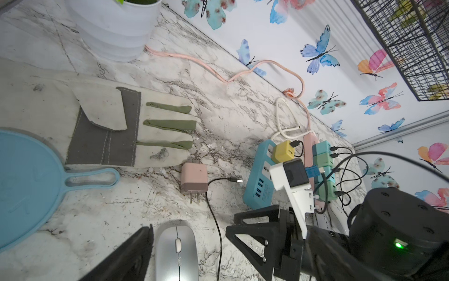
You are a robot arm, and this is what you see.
Is the yellow cube charger at <283, 154> sitting left or right of the fingertips? Tell me briefly.
=> Going by the photo, right.
How far off is the blue power strip at <258, 194> from the hand's fingertips (millimeters)? Tell me briefly.
=> About 233 mm from the blue power strip at <258, 194>.
